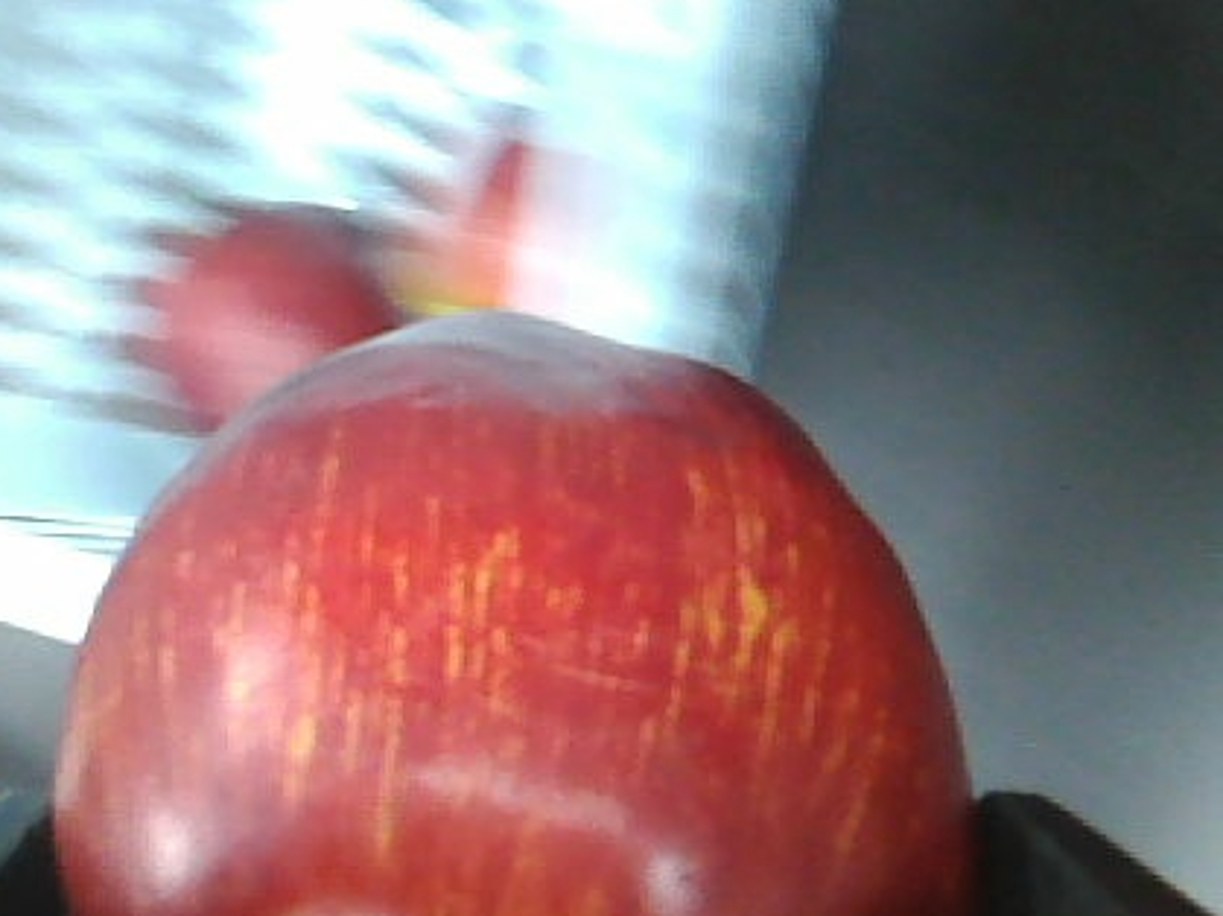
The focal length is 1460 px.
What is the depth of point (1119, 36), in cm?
35.0
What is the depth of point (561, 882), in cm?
8.5
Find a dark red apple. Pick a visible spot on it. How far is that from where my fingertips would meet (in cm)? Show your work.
Where the fingertips would meet: pixel (527, 913), depth ≈ 12.0 cm
Dark red apple: pixel (512, 789), depth ≈ 8.5 cm
Ahead = object depth - fingertip depth = 8.5 - 12.0 = -3.5 cm
Right of the fingertips ≈ -0.1 cm
Down from the fingertips ≈ -1.6 cm
Total distance = √(ahead² + right² + down²) = √((-3.5)² + (-0.1)² + (-1.6)²) = 3.8 cm
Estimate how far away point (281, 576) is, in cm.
10.0
